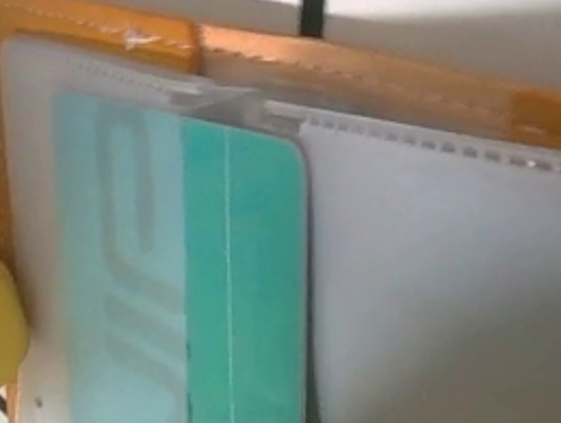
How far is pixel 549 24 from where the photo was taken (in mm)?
74

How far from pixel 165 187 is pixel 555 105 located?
0.048 meters

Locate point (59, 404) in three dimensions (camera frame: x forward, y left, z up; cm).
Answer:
(13.6, 3.5, -3.1)

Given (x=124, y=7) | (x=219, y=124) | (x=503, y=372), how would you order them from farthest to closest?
(x=124, y=7), (x=219, y=124), (x=503, y=372)

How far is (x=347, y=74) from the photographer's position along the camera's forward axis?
0.090 metres

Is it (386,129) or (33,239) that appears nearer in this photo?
(386,129)

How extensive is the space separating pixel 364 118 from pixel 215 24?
0.031 meters

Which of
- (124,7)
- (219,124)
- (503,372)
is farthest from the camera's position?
(124,7)

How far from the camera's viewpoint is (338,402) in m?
0.087

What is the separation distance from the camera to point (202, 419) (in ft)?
0.337

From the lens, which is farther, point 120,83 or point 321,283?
point 120,83

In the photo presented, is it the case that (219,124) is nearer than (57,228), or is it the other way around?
(219,124)

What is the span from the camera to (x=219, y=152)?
0.093m

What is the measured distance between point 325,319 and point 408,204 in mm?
17

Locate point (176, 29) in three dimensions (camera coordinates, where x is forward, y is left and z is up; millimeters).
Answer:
(108, 13, 23)

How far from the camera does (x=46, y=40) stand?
0.411 ft

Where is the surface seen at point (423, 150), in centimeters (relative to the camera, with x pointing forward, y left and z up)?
(7.5, -1.3, 0.5)

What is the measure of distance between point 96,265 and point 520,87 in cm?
6.6

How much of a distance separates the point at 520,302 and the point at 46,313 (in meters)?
0.086

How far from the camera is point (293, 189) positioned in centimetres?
8.6

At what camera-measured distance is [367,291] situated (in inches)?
3.22

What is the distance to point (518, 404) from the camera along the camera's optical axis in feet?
0.236
